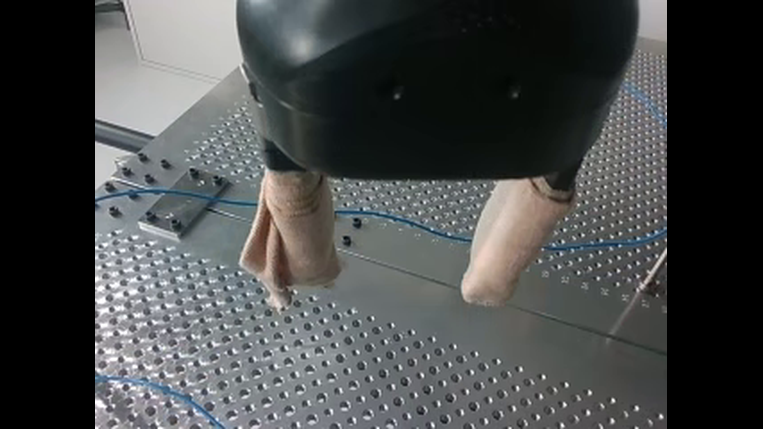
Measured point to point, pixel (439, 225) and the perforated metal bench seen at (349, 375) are 8.4 inches apart.
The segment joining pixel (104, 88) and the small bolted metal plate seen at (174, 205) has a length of 64.5 inches.
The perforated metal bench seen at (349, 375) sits 18.1 inches from the camera.
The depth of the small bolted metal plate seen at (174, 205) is 23.3 inches.
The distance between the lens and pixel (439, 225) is 23.9 inches.
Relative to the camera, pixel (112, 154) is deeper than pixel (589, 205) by 44.0 inches.
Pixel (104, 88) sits 77.5 inches from the camera.
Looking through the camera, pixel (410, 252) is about 22.6 inches away.
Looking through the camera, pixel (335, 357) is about 18.6 inches away.
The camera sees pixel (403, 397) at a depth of 17.7 inches.
